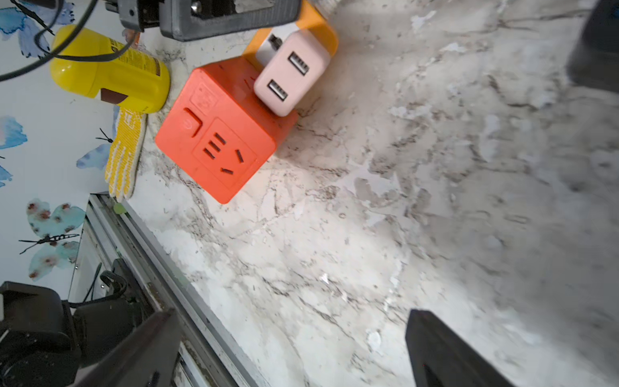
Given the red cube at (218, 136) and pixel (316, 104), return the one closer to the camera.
The red cube at (218, 136)

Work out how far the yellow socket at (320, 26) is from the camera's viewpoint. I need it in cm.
17 cm

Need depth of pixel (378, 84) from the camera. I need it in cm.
19 cm

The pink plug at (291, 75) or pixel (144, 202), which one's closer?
The pink plug at (291, 75)

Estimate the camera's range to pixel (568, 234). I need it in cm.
13 cm

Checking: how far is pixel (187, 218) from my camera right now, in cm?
31 cm

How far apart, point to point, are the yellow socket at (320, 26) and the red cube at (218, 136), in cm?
9 cm

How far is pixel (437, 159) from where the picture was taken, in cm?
17 cm

